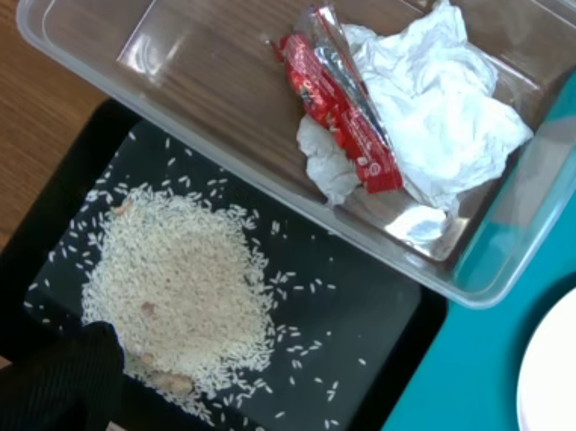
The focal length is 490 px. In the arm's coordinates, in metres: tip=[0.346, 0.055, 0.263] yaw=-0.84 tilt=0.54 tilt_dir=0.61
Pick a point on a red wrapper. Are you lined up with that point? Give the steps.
Red wrapper: pixel (315, 52)
Spot straight below the gripper: (329, 251)
Gap right in the picture ≈ -0.013 m
Gap up in the picture ≈ 0.132 m
Picture right, in the arm's axes = (cos(yaw), sin(yaw)) = (cos(-0.84), sin(-0.84)) = (0.667, -0.745)
Picture up, in the arm's axes = (-sin(yaw), cos(yaw)) = (0.745, 0.667)
Move = gap right × picture right + gap up × picture up = -0.013 × (0.667, -0.745) + 0.132 × (0.745, 0.667) = (0.090, 0.098) m
Target = tip + move = (0.346, 0.055) + (0.090, 0.098) = (0.436, 0.153) m
Distance to move = √(0.090² + 0.098²) = 0.133 m
Lined up (within 0.02 m)? 0.133 ≥ 0.02, so no
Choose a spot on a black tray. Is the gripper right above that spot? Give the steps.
Black tray: pixel (381, 313)
Spot straight below the gripper: (329, 251)
Gap right in the picture ≈ 0.039 m
Gap up in the picture ≈ -0.046 m
Picture right, in the arm's axes = (cos(yaw), sin(yaw)) = (cos(-0.84), sin(-0.84)) = (0.667, -0.745)
Picture up, in the arm's axes = (-sin(yaw), cos(yaw)) = (0.745, 0.667)
Move = gap right × picture right + gap up × picture up = 0.039 × (0.667, -0.745) + (-0.046) × (0.745, 0.667) = (-0.008, -0.060) m
Target = tip + move = (0.346, 0.055) + (-0.008, -0.060) = (0.338, -0.005) m
Distance to move = √((-0.008)² + (-0.060)²) = 0.061 m
Lined up (within 0.02 m)? 0.061 ≥ 0.02, so no
